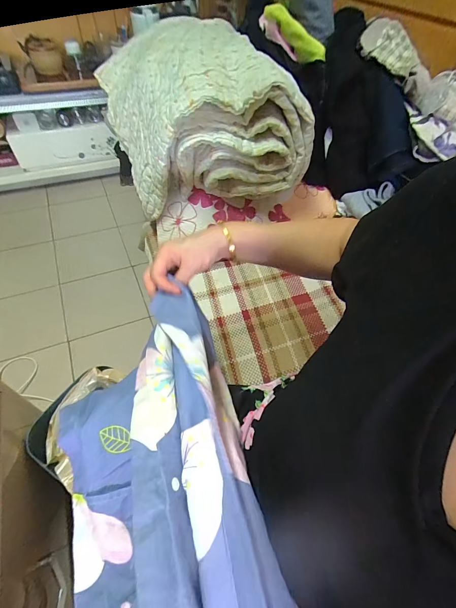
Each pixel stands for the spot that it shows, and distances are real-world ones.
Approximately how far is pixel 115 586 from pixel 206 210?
0.731m

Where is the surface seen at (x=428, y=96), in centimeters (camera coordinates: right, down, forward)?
(43.4, -44.8, 64.8)

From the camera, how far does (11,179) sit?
163.5 centimetres

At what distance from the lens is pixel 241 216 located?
0.792 metres

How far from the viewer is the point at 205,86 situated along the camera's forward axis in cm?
59.1

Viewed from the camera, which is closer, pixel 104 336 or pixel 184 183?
pixel 184 183

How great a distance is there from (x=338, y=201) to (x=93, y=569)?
0.940 m

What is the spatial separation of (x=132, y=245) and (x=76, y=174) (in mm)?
782

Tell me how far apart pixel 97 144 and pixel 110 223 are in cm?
41.2

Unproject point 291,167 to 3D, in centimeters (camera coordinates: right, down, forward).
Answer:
(14.6, -31.6, 69.2)

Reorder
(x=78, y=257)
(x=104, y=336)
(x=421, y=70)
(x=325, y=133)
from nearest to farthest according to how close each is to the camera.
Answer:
(x=421, y=70) → (x=325, y=133) → (x=104, y=336) → (x=78, y=257)

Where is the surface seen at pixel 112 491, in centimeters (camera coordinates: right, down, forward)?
(-15.5, 25.3, 40.5)

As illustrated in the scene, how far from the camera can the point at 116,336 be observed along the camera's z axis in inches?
43.83

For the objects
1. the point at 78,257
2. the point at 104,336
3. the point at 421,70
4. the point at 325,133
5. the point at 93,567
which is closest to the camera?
the point at 93,567

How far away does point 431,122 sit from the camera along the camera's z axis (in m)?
0.678

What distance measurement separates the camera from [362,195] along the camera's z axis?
2.624 ft

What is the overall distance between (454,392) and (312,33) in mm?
821

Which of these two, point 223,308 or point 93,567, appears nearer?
point 93,567

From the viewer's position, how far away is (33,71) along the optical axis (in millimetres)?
1456

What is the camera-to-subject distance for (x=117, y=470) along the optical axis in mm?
412

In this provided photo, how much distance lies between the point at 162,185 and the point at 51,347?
0.744 metres

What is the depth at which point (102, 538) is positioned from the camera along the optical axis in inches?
15.10

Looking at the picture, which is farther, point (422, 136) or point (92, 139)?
point (92, 139)
